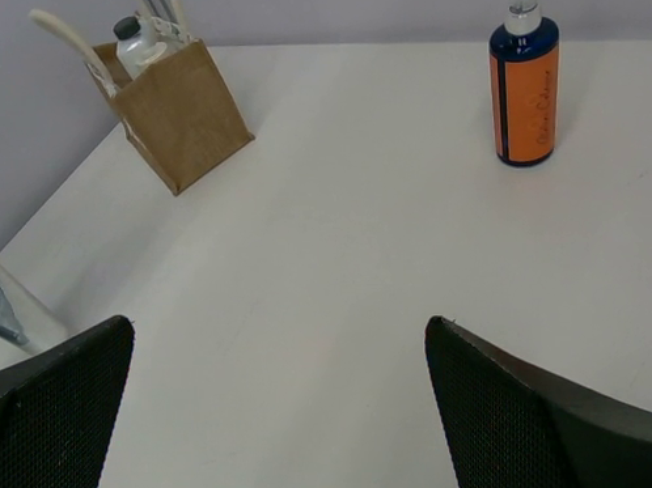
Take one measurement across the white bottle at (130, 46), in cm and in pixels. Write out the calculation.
Physical size ≈ 6.1 cm
Opposite edges: (117, 56), (154, 29)
Size in pixels = √((154 − 117)² + (56 − 29)²) = 46 px
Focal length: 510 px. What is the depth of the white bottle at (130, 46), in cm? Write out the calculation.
Distance from the camera = focal length × physical size ÷ size in pixels = 510 × 6.1 ÷ 46 = 67.6 cm
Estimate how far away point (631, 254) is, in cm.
42.4
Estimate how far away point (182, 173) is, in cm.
69.3
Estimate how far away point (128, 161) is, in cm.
81.1
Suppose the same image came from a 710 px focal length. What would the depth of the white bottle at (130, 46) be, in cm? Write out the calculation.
Distance from the camera = focal length × physical size ÷ size in pixels = 710 × 6.1 ÷ 46 = 94.2 cm
